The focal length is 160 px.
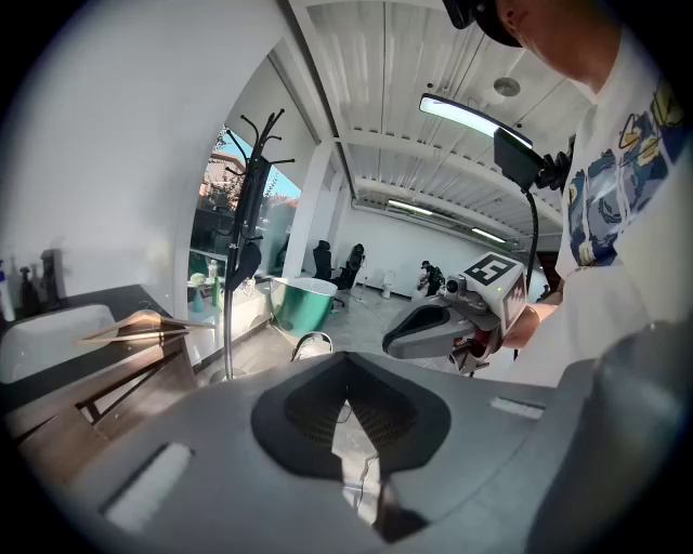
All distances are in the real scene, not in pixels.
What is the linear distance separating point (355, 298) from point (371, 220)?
2.123 meters

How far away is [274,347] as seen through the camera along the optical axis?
147.4cm

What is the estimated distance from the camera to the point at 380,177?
3239mm

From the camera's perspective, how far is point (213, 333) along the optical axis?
3.405ft

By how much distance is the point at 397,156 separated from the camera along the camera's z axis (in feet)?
7.380

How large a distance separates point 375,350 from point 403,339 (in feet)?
6.672

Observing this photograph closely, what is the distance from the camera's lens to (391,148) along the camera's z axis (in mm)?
1957

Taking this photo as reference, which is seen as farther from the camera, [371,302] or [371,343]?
[371,302]

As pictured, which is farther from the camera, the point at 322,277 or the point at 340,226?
the point at 340,226

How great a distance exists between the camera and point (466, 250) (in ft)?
12.563

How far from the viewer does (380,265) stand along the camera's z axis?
14.300ft

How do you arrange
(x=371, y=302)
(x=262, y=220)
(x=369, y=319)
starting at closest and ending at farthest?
(x=262, y=220), (x=369, y=319), (x=371, y=302)

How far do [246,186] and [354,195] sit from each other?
3.776m

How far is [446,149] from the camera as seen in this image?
171.3 cm

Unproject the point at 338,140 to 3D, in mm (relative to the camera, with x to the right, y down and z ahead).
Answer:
(-125, -1980, 2014)

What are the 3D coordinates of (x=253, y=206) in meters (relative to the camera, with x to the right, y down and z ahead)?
(-0.910, -0.669, 1.413)

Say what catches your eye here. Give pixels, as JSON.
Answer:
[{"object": "wooden hanger", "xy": [145, 325]}]

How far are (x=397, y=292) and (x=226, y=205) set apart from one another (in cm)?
418.8
